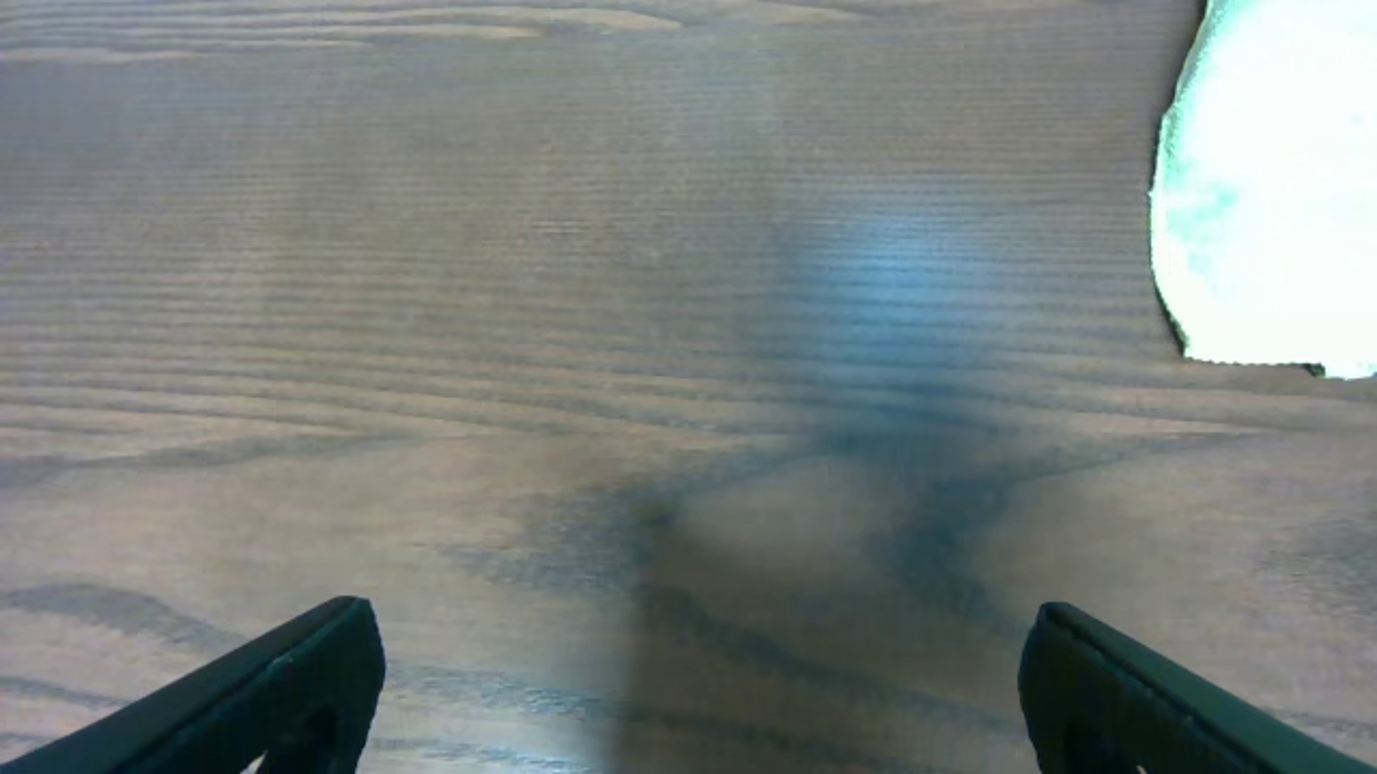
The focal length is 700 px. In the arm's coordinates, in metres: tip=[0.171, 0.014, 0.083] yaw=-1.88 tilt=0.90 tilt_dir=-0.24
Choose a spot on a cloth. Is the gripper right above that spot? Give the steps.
Cloth: pixel (1264, 185)
Going straight down, the gripper lands at: (722, 676)
Gap right in the picture ≈ 0.172 m
Gap up in the picture ≈ 0.141 m
Picture right, in the arm's axes = (cos(yaw), sin(yaw)) = (cos(-1.88), sin(-1.88)) = (-0.304, -0.953)
Picture up, in the arm's axes = (-sin(yaw), cos(yaw)) = (0.953, -0.304)
Move = gap right * picture right + gap up * picture up = 0.172 * (-0.304, -0.953) + 0.141 * (0.953, -0.304) = (0.082, -0.207) m
Target = tip + move = (0.171, 0.014) + (0.082, -0.207) = (0.253, -0.193) m
Distance to move = sqrt(0.082^2 + (-0.207)^2) = 0.223 m
Lined up (within 0.02 m)? 0.223 >= 0.02, so no
